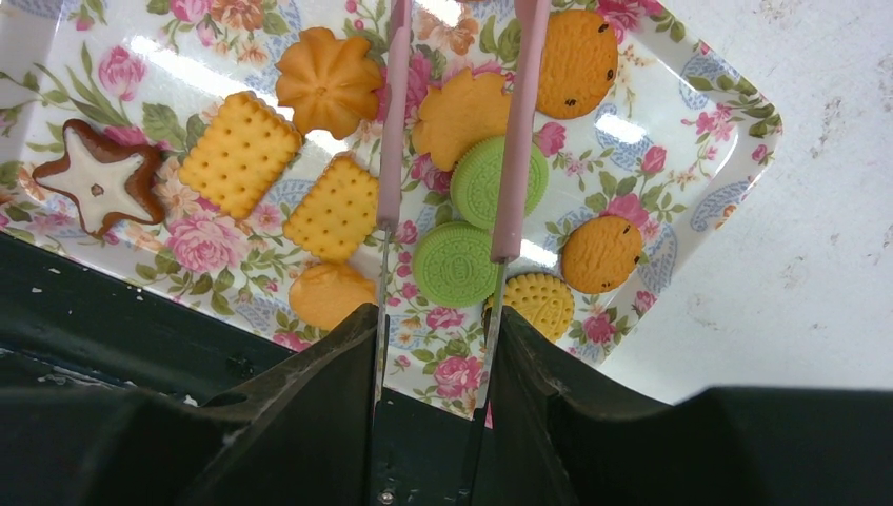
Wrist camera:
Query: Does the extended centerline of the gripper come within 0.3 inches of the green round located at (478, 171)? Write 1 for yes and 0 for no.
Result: 0
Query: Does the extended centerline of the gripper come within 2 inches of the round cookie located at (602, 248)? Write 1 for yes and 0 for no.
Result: 0
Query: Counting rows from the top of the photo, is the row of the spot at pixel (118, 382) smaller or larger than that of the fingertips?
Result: larger
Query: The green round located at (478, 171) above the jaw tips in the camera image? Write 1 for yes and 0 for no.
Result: 1
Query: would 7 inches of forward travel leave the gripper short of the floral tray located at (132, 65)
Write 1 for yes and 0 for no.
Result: 0
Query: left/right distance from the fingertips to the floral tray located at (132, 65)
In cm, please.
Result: left by 12.0 centimetres
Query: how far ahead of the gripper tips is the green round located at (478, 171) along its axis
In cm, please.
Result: roughly 6.6 centimetres
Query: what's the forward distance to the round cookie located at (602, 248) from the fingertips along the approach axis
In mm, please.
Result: roughly 65 millimetres
